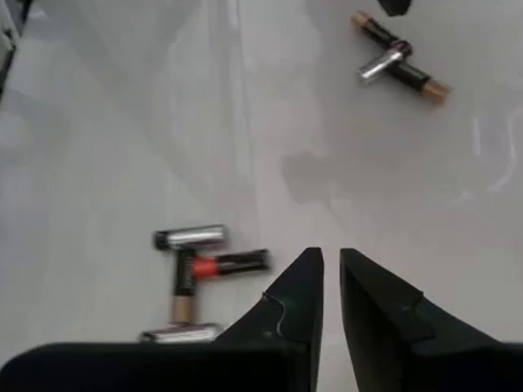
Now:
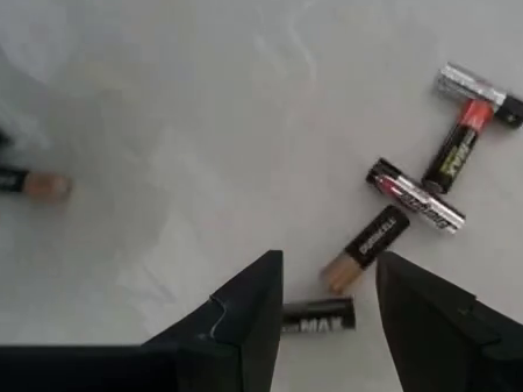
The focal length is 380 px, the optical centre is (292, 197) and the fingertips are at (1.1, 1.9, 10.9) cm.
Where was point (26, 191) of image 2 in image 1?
[424, 87]
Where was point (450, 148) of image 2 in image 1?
out of view
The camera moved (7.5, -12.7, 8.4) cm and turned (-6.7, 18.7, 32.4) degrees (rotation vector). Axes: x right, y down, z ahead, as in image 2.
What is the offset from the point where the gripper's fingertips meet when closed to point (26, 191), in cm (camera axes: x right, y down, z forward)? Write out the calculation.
In image 1: (424, 87)
Lens distortion: small
Without the rotation = (424, 87) rotated by (6.7, -18.7, -32.4) degrees = (212, 22)
Shift in x = 212 - 26 = 186 px
Pixels from centre = 212 - 292 = -80 px
Depth = (focal length * move right - pixels from centre * move ahead) / shift = (380 * 7.5 - (-80) * 8.4) / 186 = (2850 - (-672)) / 186 = 3522 / 186 = 18.9 cm
Right of the camera ≈ -13.4 cm
Down from the camera ≈ -0.3 cm
Offset = (right, down, depth) - fingertips = (-13.4, -0.3, 18.9) - (1.1, 1.9, 10.9) = (-14.5, -2.2, 8.0) cm
Between the fingers? no
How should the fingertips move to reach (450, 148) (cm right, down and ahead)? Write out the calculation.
In image 1: out of view, so can't triangulate
Depth by eye ≈ 18.2 cm
Right of the camera = (x - centre x) * depth / focal length = (450 - 292) * 18.2 / 380 = 7.6 cm
Down from the camera = (y - centre y) * depth / focal length = (148 - 197) * 18.2 / 380 = -2.3 cm
Offset = (right, down, depth) - fingertips = (7.6, -2.3, 18.2) - (1.1, 1.9, 10.9) = (6.5, -4.2, 7.3) cm
Between the fingers? no
